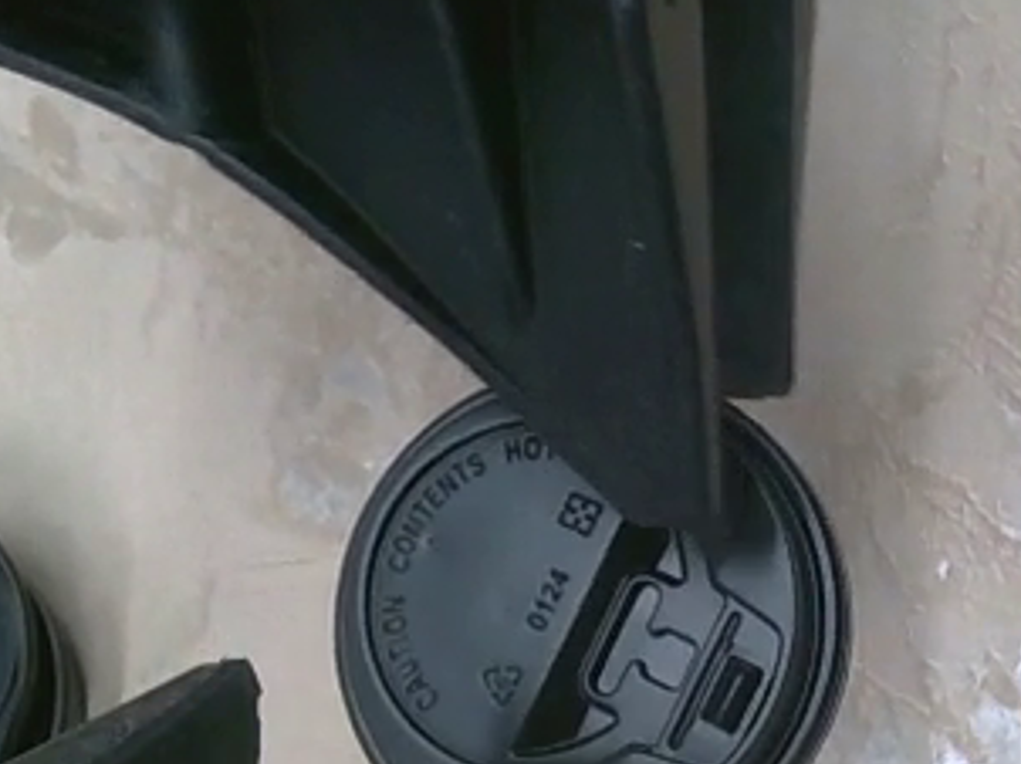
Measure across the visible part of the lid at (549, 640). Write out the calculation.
True size ≈ 8.7 cm
Edges: (338, 626), (847, 660)
Size in the image = sqrt((847 - 338)^2 + (660 - 626)^2) = 510 px
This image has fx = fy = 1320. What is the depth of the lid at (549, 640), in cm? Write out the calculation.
Depth = focal length * true size / size in the image = 1320 * 8.7 / 510 = 22.5 cm
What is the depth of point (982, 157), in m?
0.328
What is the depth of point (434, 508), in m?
0.227
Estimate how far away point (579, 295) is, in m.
0.169
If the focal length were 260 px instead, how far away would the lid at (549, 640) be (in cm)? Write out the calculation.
Depth = focal length * true size / size in the image = 260 * 8.7 / 510 = 4.4 cm
